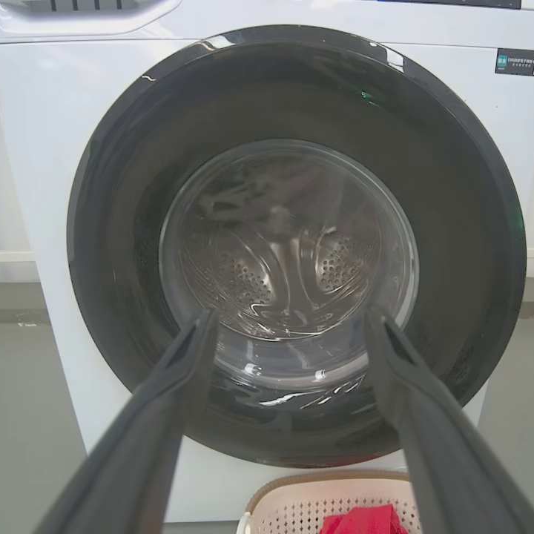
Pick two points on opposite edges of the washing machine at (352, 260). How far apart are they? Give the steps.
True span ≈ 54.1 cm
Opposite edges: (35, 260), (525, 260)
Span in pixels = 525 − 35 = 490 px
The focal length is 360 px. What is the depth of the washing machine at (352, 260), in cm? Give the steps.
Distance from the camera = focal length × true span / span in pixels = 360 × 54.1 / 490 = 39.7 cm
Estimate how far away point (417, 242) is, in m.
0.404
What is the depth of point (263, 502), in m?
0.499
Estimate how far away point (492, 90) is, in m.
0.385
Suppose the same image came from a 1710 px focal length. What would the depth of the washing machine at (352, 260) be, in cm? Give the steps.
Distance from the camera = focal length × true span / span in pixels = 1710 × 54.1 / 490 = 188.8 cm
